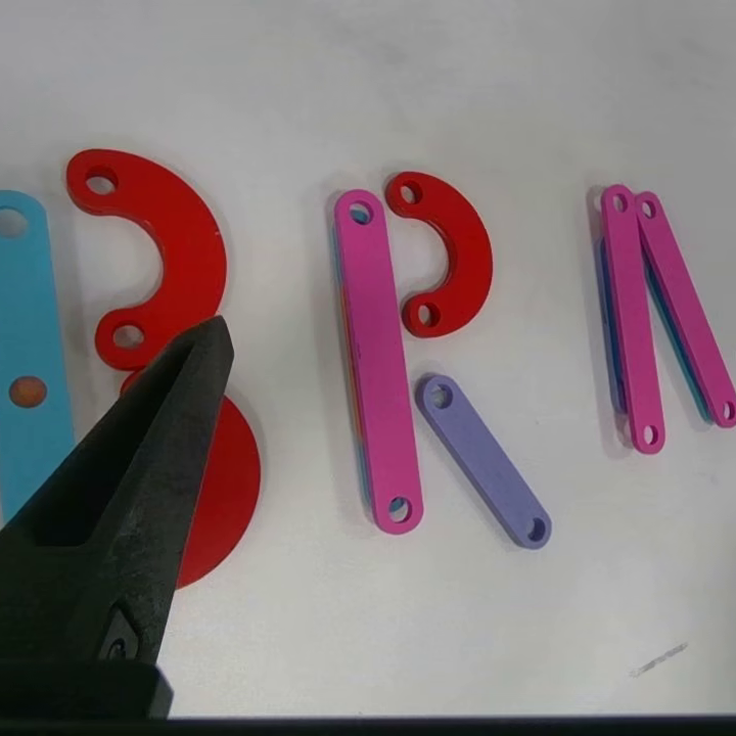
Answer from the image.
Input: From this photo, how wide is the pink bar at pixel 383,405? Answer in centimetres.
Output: about 2.1 centimetres
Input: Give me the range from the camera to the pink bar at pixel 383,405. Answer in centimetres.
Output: about 24.8 centimetres
